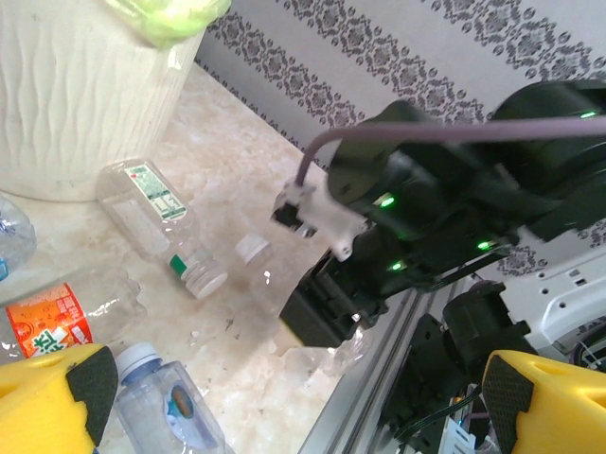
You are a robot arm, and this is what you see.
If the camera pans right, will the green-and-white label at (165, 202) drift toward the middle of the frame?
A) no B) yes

A

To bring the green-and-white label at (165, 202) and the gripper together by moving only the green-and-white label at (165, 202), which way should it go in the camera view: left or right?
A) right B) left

A

